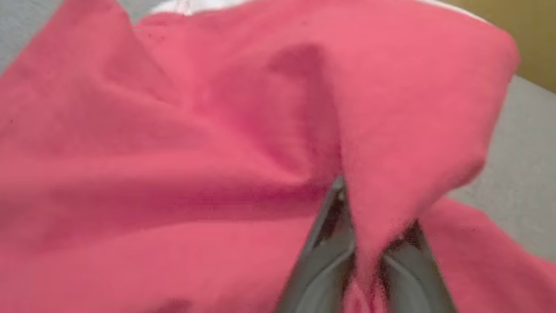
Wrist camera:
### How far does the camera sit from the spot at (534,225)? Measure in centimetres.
23.1 centimetres

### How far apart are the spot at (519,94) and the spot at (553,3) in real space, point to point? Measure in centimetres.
13.7 centimetres

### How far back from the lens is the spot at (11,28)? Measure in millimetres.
221 millimetres

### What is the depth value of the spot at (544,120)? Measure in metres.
0.309 metres

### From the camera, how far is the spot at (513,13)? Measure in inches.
15.6 inches

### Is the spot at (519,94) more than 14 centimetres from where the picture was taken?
yep

